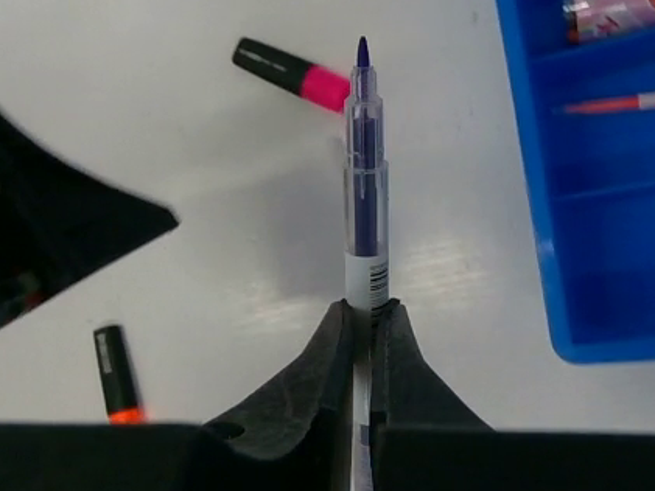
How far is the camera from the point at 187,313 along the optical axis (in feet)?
1.685

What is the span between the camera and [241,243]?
1.621 ft

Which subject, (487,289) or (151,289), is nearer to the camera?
(487,289)

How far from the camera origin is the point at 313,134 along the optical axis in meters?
0.471

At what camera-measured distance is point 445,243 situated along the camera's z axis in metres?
0.425

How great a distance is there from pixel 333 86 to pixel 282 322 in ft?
0.598

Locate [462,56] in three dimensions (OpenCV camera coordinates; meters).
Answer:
(0.096, -0.134, 0.424)

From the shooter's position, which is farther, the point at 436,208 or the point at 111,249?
the point at 436,208

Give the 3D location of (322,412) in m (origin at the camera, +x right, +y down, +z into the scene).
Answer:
(0.000, 0.023, 0.083)

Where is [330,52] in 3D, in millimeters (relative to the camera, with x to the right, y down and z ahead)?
(3, -148, 467)

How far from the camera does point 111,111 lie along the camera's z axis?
555mm

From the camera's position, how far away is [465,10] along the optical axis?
16.70 inches

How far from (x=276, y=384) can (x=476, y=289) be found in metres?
0.339

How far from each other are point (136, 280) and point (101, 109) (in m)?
0.156

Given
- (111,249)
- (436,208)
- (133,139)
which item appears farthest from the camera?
(133,139)

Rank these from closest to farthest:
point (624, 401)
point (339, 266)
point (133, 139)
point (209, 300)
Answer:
point (624, 401) → point (339, 266) → point (209, 300) → point (133, 139)

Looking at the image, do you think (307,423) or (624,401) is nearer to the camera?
(307,423)

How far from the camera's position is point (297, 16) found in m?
0.480

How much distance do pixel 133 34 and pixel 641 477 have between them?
1.913 feet

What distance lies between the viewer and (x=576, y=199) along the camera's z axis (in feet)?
1.127

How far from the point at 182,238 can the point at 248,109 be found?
0.119 m

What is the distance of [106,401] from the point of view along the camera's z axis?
1.730ft

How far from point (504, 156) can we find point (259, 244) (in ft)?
0.658
